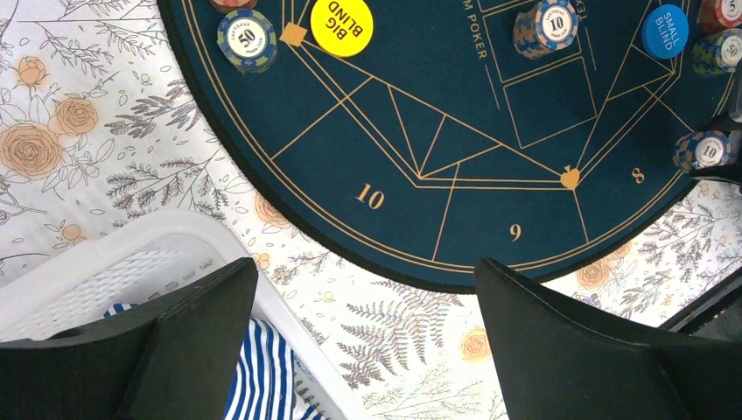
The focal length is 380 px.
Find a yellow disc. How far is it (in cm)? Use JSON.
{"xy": [341, 21], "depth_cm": 30.0}
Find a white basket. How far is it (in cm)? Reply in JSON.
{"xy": [109, 258], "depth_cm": 20.2}
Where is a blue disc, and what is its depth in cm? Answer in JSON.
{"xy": [666, 22], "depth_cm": 36.2}
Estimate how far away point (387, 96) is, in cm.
32.0
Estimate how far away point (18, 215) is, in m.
0.278
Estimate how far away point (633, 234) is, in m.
0.393
